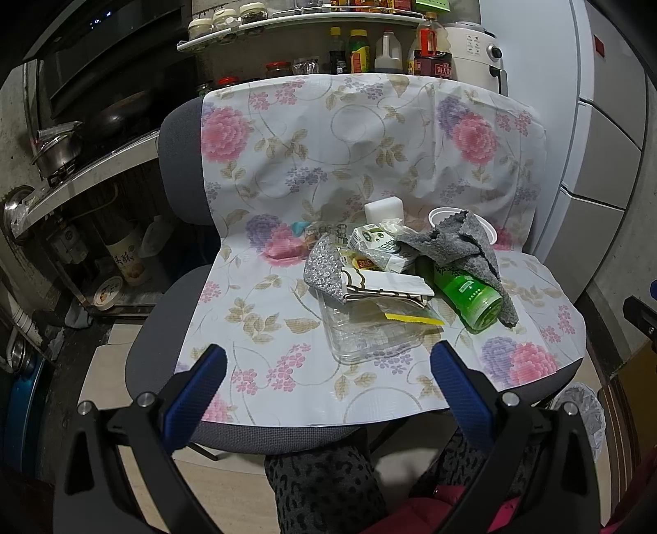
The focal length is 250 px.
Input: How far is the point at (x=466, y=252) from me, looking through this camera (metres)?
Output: 0.328 m
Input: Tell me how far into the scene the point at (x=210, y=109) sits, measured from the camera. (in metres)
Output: 0.370 m
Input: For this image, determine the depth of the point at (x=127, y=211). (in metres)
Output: 0.897 m
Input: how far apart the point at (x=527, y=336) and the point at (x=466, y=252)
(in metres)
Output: 0.186 m
